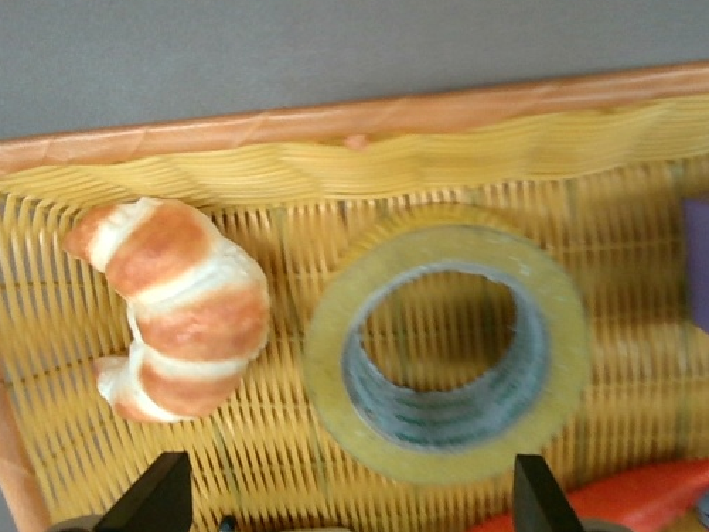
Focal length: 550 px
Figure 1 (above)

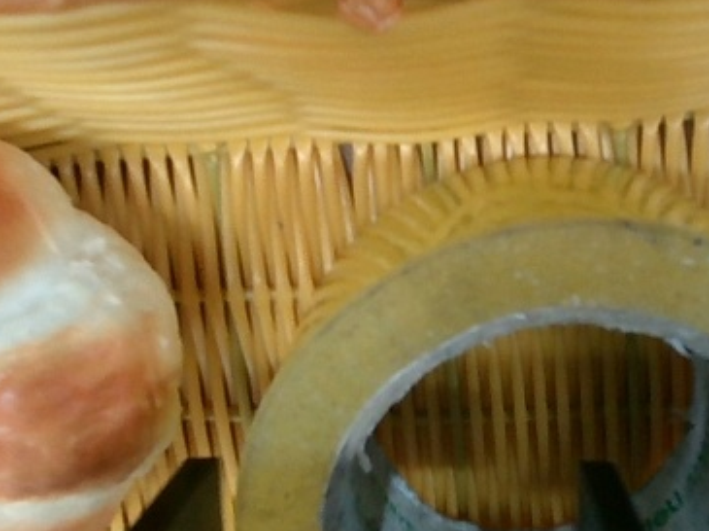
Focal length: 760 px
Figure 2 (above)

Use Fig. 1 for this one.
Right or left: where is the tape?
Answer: Right
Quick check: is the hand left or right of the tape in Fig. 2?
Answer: Left
